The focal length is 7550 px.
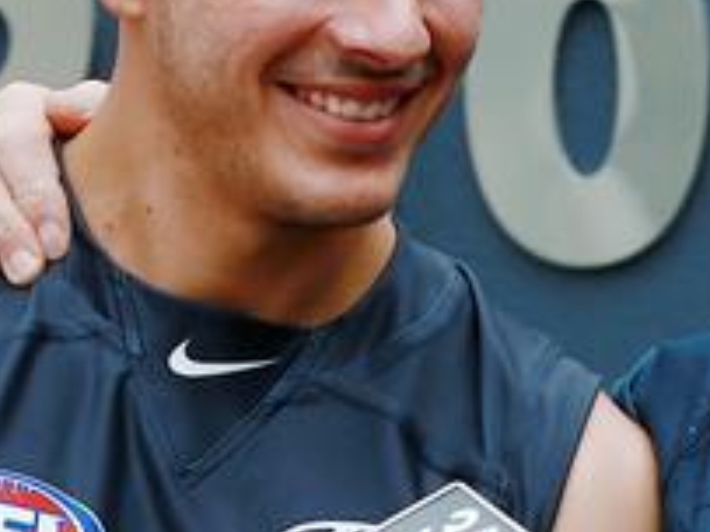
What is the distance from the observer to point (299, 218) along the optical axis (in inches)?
253

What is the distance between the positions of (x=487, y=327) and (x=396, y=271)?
0.32 feet

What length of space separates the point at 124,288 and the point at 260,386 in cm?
16

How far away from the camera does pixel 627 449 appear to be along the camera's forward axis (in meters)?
6.68

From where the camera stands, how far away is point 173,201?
661 centimetres

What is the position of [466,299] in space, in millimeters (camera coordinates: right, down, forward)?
(101, 30, 6802)

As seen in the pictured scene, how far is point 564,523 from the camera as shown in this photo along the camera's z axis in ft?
21.4

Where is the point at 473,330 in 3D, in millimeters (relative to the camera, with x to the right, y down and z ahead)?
(106, 58, 6739)

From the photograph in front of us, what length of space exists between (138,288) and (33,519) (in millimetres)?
353

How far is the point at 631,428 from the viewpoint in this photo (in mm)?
6750

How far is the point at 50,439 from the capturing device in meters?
6.42

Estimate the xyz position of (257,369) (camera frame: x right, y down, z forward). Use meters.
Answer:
(-0.08, 0.09, 6.55)

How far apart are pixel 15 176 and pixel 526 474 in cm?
55

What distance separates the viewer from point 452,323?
6732mm

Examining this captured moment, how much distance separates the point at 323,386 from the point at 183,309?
139 millimetres

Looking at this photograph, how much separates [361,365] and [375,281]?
15cm

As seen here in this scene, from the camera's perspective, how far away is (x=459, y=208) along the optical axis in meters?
10.9

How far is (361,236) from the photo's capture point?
6.72 meters
